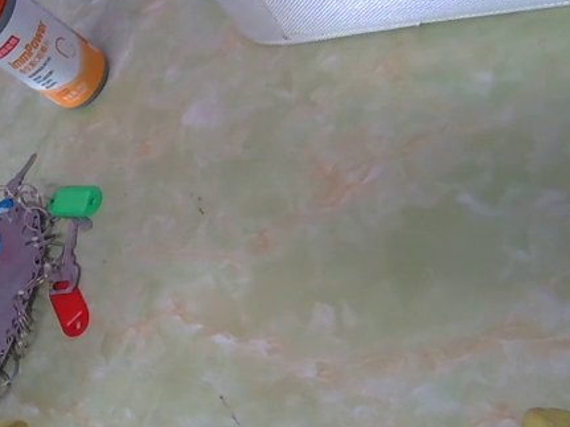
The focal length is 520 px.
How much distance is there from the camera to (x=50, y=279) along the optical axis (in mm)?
351

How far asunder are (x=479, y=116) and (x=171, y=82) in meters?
0.208

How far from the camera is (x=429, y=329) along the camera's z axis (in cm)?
23.2

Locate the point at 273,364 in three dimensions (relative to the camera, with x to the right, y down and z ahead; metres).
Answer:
(-0.006, 0.077, 0.259)

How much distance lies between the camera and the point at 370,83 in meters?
0.287

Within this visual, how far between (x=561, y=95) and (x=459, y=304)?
0.106m

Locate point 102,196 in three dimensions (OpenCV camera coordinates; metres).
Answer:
(-0.127, -0.012, 0.355)

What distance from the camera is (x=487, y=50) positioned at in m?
0.263

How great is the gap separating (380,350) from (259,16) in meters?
0.197

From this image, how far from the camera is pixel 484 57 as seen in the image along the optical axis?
263mm

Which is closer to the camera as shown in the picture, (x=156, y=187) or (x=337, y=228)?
(x=337, y=228)

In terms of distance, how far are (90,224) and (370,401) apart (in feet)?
0.739

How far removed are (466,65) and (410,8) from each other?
0.040 meters

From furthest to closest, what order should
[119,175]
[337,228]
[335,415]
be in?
[119,175], [337,228], [335,415]

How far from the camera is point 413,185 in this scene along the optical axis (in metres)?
0.258

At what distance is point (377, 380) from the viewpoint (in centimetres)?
23.4

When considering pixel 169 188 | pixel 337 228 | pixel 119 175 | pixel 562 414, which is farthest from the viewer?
pixel 119 175

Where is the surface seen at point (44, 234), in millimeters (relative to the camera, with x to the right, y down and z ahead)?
(-176, 15, 368)

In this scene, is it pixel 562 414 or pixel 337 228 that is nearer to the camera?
pixel 562 414

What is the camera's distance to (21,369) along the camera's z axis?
33.8cm

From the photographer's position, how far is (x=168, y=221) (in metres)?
0.321

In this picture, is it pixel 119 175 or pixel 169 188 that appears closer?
pixel 169 188
